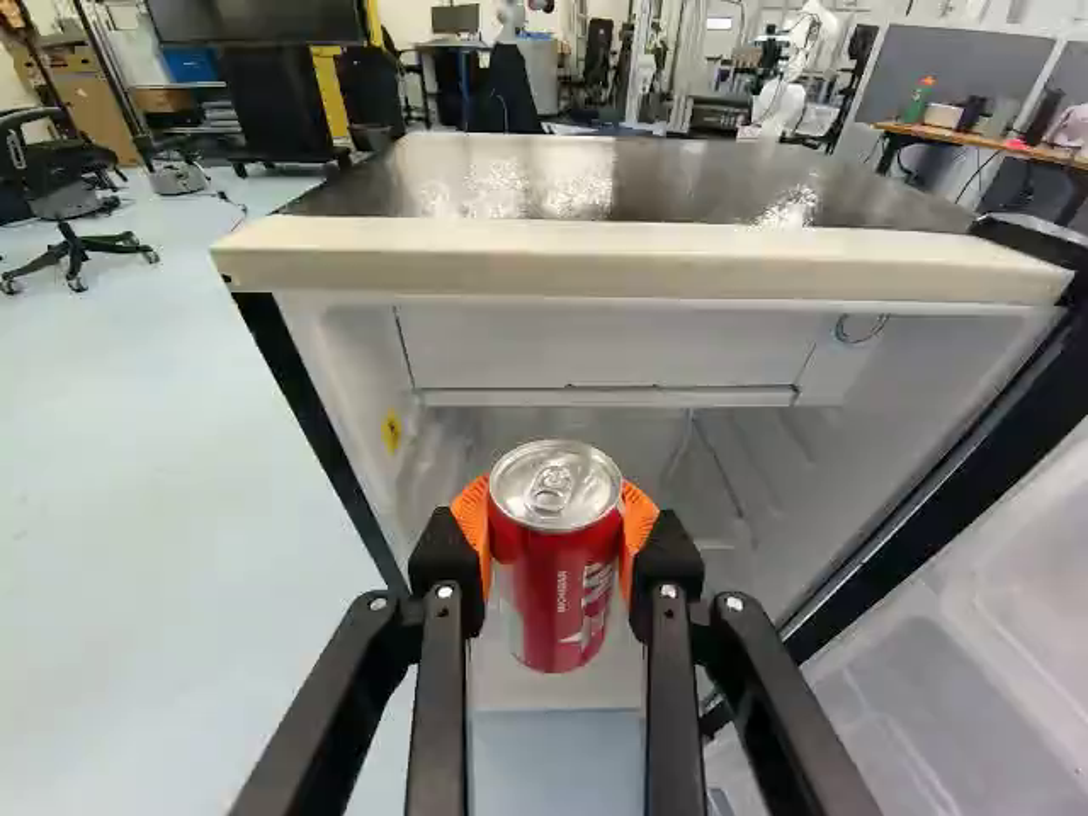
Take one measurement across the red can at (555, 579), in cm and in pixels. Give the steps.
Actual size: about 11.4 cm
Edge pixels: (555, 441), (555, 672)
Size in the image = 672 - 441 = 231 px
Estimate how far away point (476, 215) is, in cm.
23.2
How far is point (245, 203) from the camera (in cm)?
302.9
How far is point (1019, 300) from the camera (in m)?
0.214
